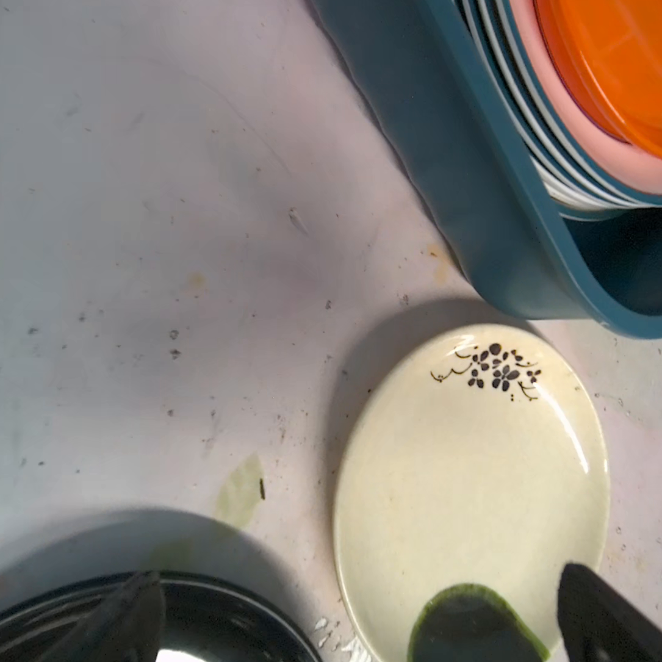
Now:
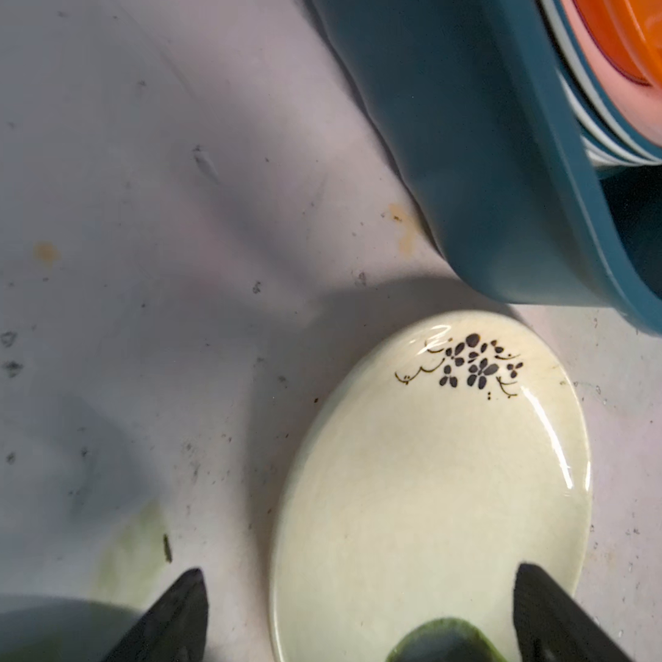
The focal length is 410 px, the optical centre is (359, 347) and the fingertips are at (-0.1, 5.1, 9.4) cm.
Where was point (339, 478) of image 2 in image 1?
[385, 452]
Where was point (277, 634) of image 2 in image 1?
[340, 570]
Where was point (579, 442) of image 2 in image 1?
[595, 442]
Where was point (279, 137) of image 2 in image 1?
[346, 199]
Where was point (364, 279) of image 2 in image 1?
[407, 300]
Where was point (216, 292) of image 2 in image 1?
[300, 307]
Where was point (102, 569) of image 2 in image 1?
[220, 497]
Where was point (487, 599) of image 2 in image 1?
[513, 575]
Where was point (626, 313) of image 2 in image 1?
[597, 317]
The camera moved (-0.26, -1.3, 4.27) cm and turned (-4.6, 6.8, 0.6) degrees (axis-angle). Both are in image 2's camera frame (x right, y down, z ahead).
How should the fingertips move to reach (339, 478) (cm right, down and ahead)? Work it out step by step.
Same point in image 1: (385, 452)
Lens distortion: small
Corrected for the turn = (385, 452) rotated by (4.6, -6.8, -0.6) degrees = (337, 417)
Parallax in y = 417 - 478 = -61 px
Pixels from centre = 417 - 347 = 70 px
Depth = (focal length · move down - pixels from centre · move ahead) / parallax = (410 · (-1.3) - 70 · 4.27) / (-61) = (-533 - 298.9) / (-61) = -831.9 / (-61) = 13.6 cm
Right of the camera ≈ -0.6 cm
Down from the camera ≈ 4.0 cm
Offset = (right, down, depth) - fingertips = (-0.6, 4.0, 13.6) - (-0.1, 5.1, 9.4) = (-0.5, -1.1, 4.2) cm
Between the fingers? no
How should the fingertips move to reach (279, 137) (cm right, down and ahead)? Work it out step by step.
Same point in image 1: (346, 199)
Lens distortion: small
Corrected for the turn = (346, 199) rotated by (4.6, -6.8, -0.6) degrees = (294, 159)
Parallax in y = 159 - 137 = 22 px
Pixels from centre = 159 - 347 = -188 px
Depth = (focal length · move down - pixels from centre · move ahead) / parallax = (410 · (-1.3) - (-188) · 4.27) / 22 = (-533 - (-802.76)) / 22 = 269.76 / 22 = 12.3 cm
Right of the camera ≈ -2.4 cm
Down from the camera ≈ -5.9 cm
Offset = (right, down, depth) - fingertips = (-2.4, -5.9, 12.3) - (-0.1, 5.1, 9.4) = (-2.3, -11.0, 2.9) cm
Between the fingers? no
